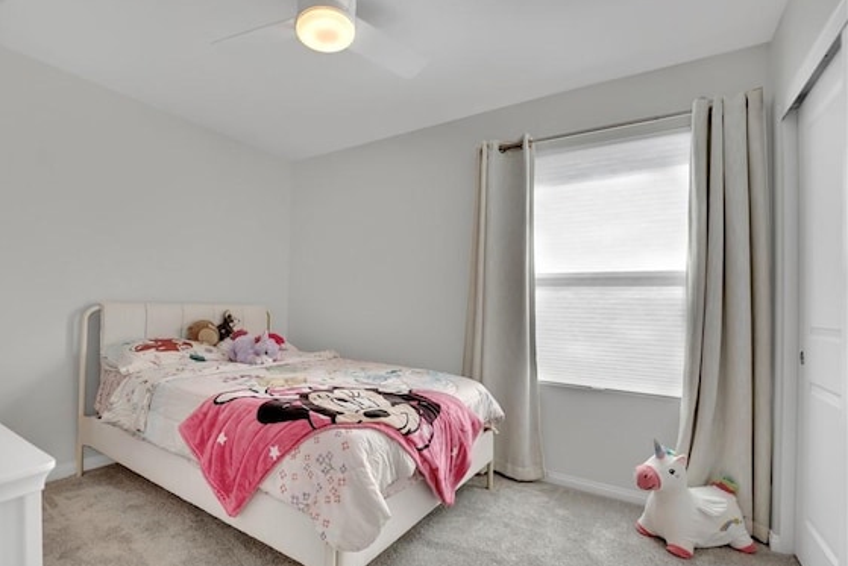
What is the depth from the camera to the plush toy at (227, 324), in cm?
349.2
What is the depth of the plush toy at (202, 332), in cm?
331.1
